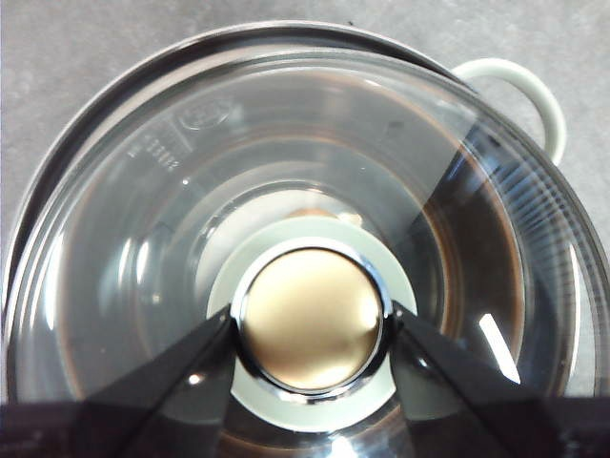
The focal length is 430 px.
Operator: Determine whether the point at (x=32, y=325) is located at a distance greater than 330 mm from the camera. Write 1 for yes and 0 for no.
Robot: 0
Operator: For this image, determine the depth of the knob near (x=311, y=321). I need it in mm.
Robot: 127 mm.
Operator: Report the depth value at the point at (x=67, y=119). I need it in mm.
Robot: 329 mm.
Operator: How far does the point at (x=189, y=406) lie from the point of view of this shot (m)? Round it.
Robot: 0.10 m.
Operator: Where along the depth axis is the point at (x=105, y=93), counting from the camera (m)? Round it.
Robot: 0.16 m.
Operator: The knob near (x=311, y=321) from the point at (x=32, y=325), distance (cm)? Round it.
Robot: 10 cm.
